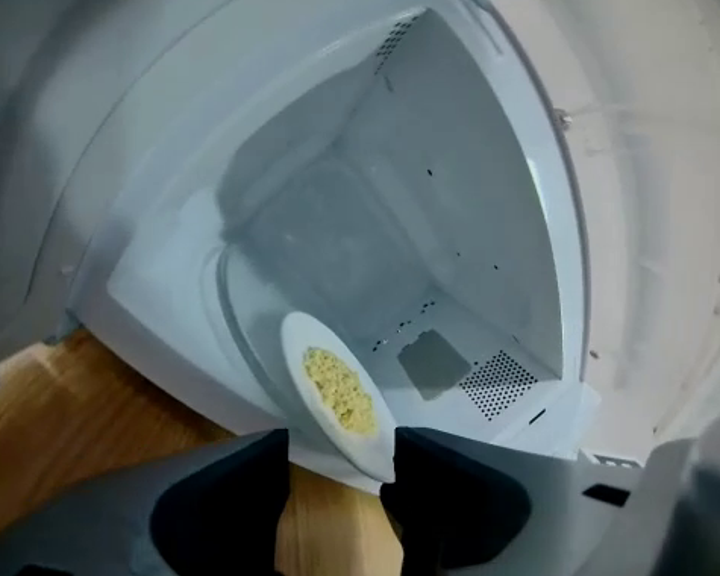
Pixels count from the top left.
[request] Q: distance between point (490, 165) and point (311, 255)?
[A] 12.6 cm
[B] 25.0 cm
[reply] B
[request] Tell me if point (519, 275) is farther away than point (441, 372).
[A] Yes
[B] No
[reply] B
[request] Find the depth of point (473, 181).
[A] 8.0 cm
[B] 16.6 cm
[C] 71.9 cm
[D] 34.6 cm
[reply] B
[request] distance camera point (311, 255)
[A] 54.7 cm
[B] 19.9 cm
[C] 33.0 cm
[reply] C
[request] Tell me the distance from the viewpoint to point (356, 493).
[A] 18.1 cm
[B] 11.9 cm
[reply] A
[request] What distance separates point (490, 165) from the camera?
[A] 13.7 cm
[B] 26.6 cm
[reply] A
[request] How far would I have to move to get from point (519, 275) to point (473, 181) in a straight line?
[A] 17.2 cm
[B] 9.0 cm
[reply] B
